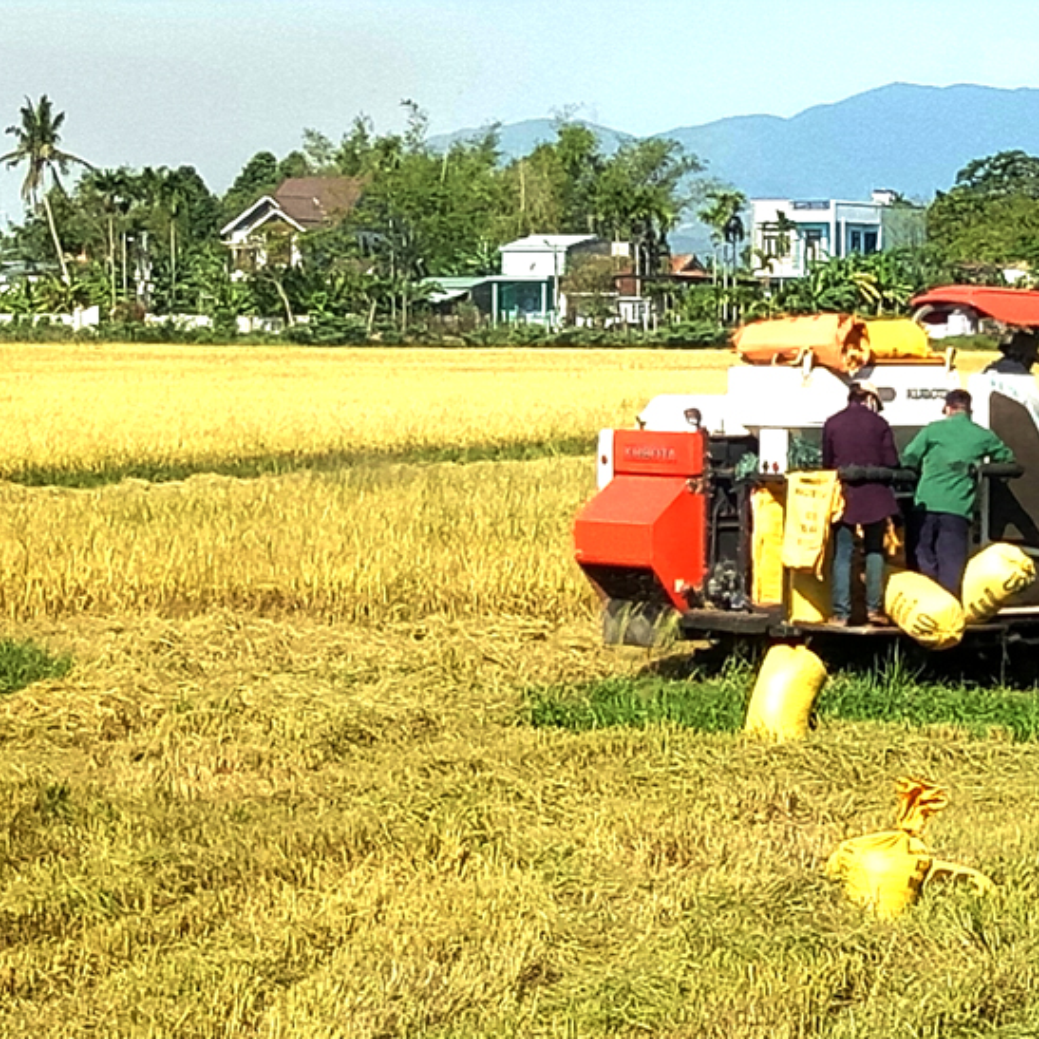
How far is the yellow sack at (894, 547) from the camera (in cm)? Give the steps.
Edges: (893, 521), (896, 567)
Physical span ≈ 26.5 cm
Span in pixels = √((896 − 893)² + (567 − 521)²) = 46 px
Focal length ≈ 2190 px
Distance = focal length × physical span / span in pixels = 2190 × 26.5 / 46 = 1261.6 cm
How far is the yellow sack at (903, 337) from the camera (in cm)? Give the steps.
Edges: (869, 340), (929, 339)
Physical span ≈ 36.4 cm
Span in pixels = √((929 − 869)² + (340 − 339)²) = 60 px
Distance = focal length × physical span / span in pixels = 2190 × 36.4 / 60 = 1328.6 cm
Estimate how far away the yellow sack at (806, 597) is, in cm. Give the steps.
Edges: (809, 572), (809, 624)
Physical span ≈ 28.9 cm
Span in pixels = 624 − 572 = 52 px
Distance = focal length × physical span / span in pixels = 2190 × 28.9 / 52 = 1217.1 cm
